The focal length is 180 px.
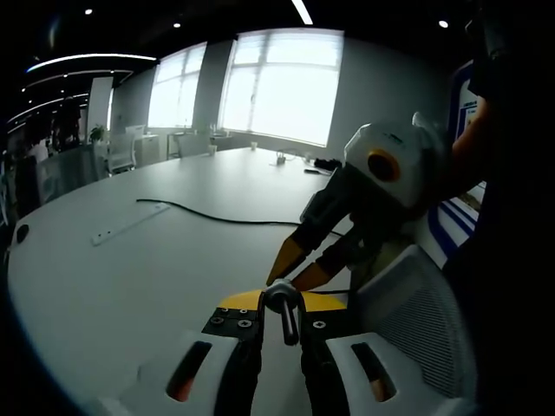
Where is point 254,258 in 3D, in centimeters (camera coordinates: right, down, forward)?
(-5.8, 10.8, 39.7)

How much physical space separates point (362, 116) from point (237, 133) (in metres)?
1.943

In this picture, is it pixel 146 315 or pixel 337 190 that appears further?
pixel 146 315

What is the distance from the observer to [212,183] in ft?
2.591

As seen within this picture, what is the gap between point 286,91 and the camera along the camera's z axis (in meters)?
2.267

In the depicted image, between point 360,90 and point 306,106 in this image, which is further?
point 306,106

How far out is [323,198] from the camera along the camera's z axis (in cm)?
16.9

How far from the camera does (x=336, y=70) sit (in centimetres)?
187.3

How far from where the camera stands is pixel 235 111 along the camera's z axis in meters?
2.715

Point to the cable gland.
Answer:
(282, 298)

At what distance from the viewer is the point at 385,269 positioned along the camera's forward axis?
296mm

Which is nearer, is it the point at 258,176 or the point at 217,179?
the point at 217,179

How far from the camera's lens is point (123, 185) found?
61.1 centimetres

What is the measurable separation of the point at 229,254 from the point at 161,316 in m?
0.210

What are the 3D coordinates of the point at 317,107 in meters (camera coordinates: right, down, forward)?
(0.512, -1.412, 2.189)

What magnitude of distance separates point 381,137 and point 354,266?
106 mm

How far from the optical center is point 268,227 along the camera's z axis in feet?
1.731

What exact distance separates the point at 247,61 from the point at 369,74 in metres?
1.960
